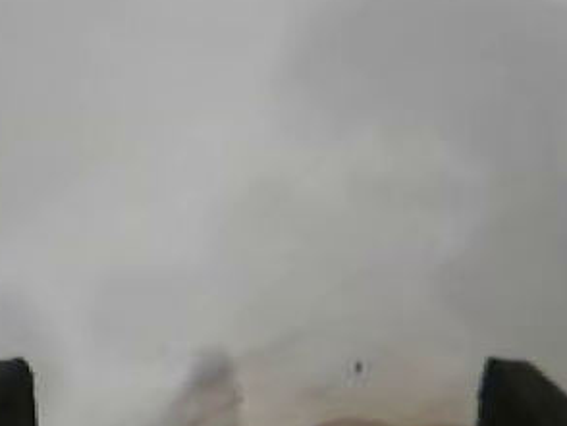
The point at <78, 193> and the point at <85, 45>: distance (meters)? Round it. Estimated: 0.04 meters.
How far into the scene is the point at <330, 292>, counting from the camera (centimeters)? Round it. Depth: 28 centimeters.
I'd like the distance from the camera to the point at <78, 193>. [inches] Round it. I'd estimate 11 inches.
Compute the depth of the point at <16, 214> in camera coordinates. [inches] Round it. That's 10 inches.
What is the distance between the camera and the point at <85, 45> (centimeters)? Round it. 28 centimeters.
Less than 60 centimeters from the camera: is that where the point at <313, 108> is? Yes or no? yes
